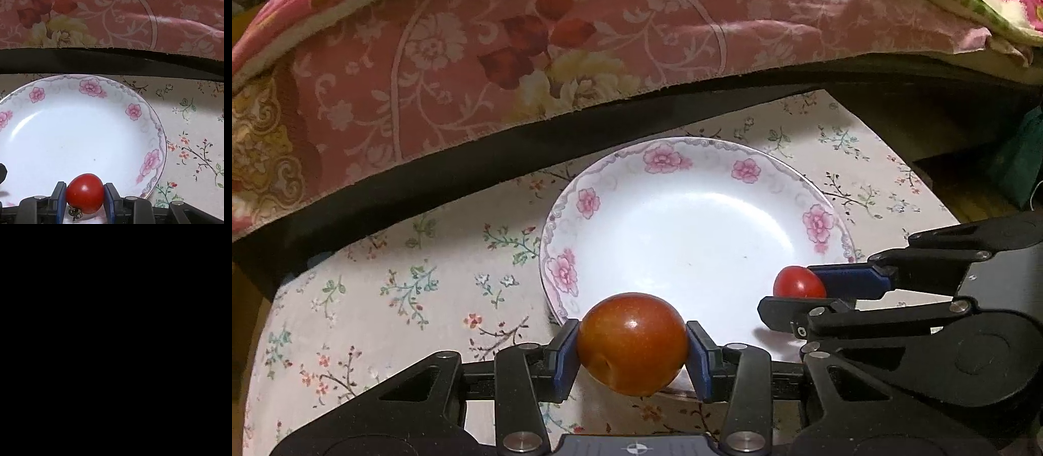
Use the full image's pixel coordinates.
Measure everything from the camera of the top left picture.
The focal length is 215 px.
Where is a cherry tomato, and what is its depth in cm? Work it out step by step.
Location: (85, 193)
Opposite edges: (77, 209), (95, 175)
Span in pixels = sqrt((95 - 77)^2 + (209 - 175)^2) = 38 px
True span: about 2.5 cm
Depth = focal length * true span / span in pixels = 215 * 2.5 / 38 = 14.1 cm
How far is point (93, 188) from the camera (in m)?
0.134
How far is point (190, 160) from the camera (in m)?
0.202
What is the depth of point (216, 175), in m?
0.188
